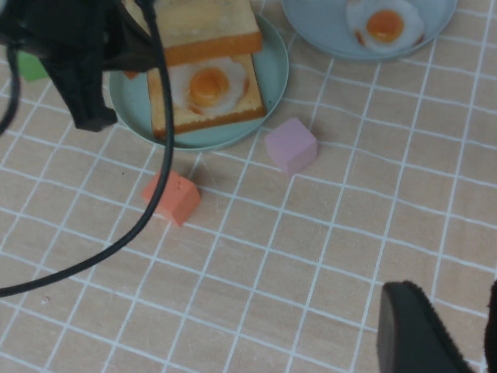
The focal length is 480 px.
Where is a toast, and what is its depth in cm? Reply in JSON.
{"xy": [191, 121], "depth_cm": 47.9}
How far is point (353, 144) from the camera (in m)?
0.468
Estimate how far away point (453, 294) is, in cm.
40.6
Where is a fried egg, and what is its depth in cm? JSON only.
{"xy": [386, 23], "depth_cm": 51.3}
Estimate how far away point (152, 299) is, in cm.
42.7
